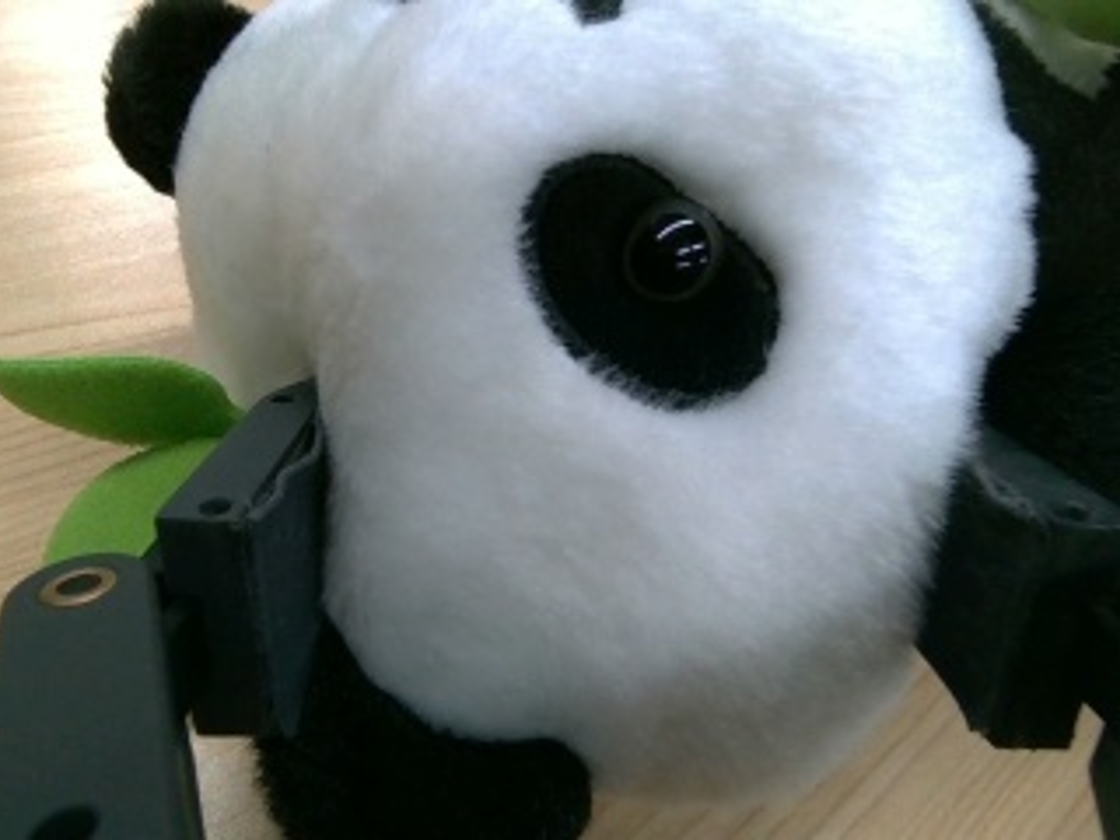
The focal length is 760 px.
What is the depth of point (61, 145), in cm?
18.8
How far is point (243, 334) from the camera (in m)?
0.105
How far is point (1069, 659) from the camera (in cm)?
6.8
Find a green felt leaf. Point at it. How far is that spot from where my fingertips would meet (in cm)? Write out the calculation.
Where the fingertips would meet: pixel (589, 433), depth ≈ 11.2 cm
Green felt leaf: pixel (138, 400), depth ≈ 11.4 cm
Forward = object depth − fingertip depth = 11.4 − 11.2 = 0.2 cm
Right of the fingertips ≈ -6.8 cm
Down from the fingertips ≈ -0.5 cm
Distance = √(forward² + right² + down²) = √(0.2² + (-6.8)² + (-0.5)²) = 6.8 cm
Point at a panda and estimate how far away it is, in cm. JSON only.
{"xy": [621, 239], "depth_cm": 7.2}
